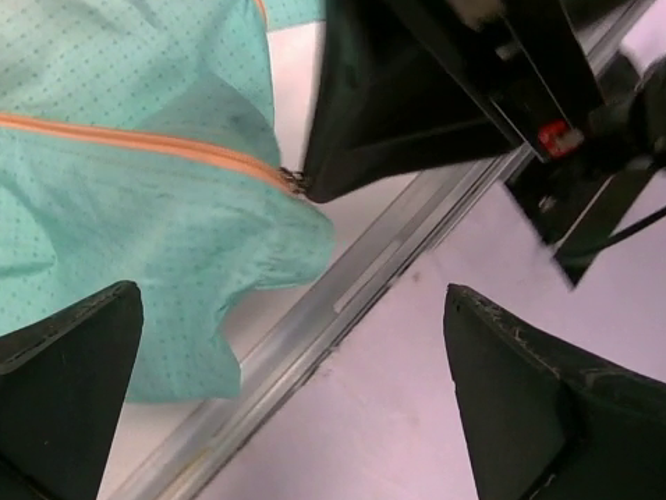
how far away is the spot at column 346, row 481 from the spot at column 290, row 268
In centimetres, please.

About 24.0 centimeters.

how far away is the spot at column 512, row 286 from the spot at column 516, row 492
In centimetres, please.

About 37.2 centimeters.

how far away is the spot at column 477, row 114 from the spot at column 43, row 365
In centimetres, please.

About 13.5 centimeters.

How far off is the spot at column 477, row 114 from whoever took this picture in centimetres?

About 16.8 centimeters.

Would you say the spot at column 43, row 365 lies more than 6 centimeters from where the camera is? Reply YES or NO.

YES.

